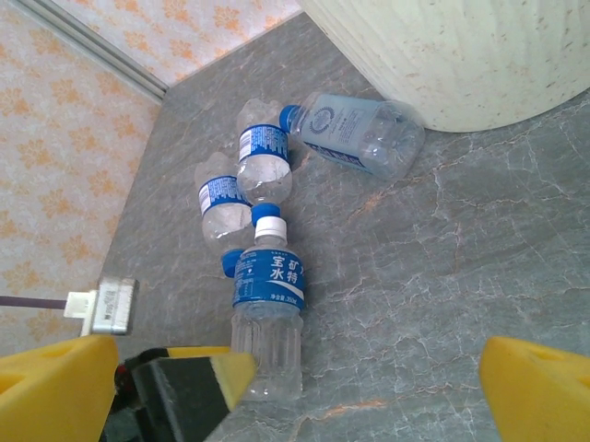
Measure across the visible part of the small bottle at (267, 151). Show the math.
Physical span ≈ 5.2 cm
Opposite edges: (240, 151), (287, 151)
Span in the image = 287 − 240 = 47 px
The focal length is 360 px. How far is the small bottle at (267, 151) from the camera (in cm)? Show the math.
Depth = focal length × physical span ÷ span in the image = 360 × 5.2 ÷ 47 = 39.8 cm
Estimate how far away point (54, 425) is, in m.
0.07
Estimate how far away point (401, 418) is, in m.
0.25
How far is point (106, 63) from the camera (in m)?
0.75
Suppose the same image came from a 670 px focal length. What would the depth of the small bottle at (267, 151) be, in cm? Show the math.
Depth = focal length × physical span ÷ span in the image = 670 × 5.2 ÷ 47 = 74.1 cm
